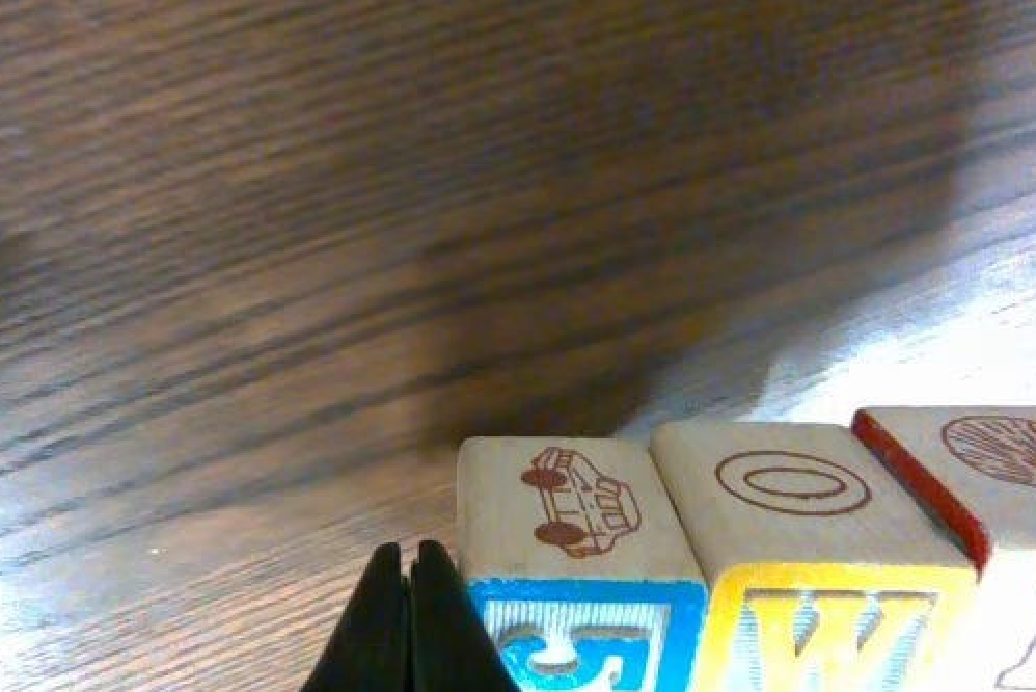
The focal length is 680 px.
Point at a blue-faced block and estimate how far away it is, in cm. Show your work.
Position in the image: (576, 557)
Opposite edges: (464, 575), (700, 575)
Size in pixels = 700 - 464 = 236 px
Physical size ≈ 2.8 cm
Depth = focal length × physical size / size in pixels = 680 × 2.8 / 236 = 8.1 cm
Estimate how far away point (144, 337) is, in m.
0.09
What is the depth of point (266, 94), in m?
0.08
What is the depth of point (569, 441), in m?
0.11
